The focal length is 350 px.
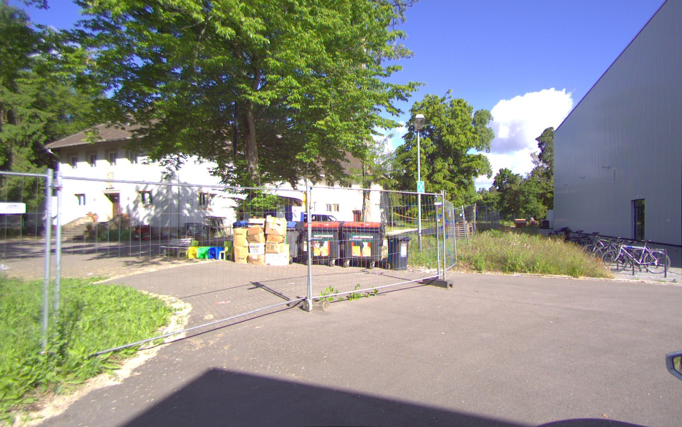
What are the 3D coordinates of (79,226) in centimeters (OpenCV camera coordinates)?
(-2087, 76, 2762)

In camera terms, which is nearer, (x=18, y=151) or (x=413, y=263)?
(x=413, y=263)

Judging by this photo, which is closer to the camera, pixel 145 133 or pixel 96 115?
pixel 96 115

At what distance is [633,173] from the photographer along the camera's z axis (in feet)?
83.3

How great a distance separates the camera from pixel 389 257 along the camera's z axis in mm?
10739

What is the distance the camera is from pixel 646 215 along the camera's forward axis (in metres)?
23.4

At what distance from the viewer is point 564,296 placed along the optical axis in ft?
22.4

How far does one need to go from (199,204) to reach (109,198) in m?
7.69

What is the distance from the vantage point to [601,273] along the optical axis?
964 centimetres

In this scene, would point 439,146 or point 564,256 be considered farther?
point 439,146

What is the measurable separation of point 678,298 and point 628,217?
81.3ft

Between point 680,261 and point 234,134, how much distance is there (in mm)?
18354

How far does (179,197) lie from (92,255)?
1237cm

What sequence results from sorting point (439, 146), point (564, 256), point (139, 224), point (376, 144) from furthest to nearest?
point (439, 146) > point (139, 224) > point (376, 144) > point (564, 256)

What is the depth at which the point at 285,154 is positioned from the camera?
667 inches

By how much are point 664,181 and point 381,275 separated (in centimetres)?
2220

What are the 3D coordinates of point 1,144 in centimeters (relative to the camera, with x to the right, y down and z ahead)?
(-2560, -516, 2620)

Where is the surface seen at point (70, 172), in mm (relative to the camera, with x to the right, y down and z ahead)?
(-23928, -3669, 30590)

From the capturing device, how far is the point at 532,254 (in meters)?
10.4

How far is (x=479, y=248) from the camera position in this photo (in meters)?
11.6

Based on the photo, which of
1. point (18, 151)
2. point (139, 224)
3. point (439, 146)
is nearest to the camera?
point (139, 224)

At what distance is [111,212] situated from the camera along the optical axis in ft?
97.3

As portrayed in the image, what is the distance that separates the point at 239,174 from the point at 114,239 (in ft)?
54.3
